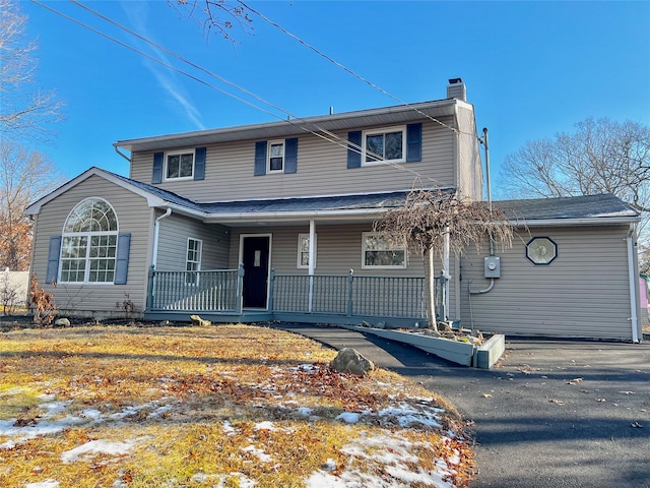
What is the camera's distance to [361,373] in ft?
17.7

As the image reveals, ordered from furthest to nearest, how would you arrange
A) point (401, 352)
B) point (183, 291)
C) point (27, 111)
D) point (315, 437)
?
point (27, 111), point (183, 291), point (401, 352), point (315, 437)

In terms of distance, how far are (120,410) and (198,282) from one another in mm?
7566

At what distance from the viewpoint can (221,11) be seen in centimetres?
366

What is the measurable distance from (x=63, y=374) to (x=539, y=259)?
1044cm

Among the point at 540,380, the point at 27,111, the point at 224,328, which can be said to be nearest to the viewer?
the point at 540,380

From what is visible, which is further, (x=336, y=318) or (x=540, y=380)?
(x=336, y=318)

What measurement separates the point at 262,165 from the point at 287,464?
11.4m

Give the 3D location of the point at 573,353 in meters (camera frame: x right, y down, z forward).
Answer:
(4.72, 2.08, 7.82)

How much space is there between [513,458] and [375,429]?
113 cm

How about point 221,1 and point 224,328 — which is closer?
point 221,1

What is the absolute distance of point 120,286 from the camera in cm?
1076

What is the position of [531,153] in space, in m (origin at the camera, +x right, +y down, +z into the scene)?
(15.15, -6.66, 30.17)

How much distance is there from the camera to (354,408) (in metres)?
4.07

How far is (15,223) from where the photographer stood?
2862cm

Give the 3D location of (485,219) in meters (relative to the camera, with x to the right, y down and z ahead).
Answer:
(3.12, -0.48, 7.96)

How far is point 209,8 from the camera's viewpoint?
366 centimetres

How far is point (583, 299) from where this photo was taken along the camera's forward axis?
10.2 metres

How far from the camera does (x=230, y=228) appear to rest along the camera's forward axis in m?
13.6

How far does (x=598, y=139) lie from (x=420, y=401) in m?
28.9

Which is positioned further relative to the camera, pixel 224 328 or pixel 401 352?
pixel 224 328

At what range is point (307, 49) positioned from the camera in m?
8.29

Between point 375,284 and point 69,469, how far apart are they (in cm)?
891
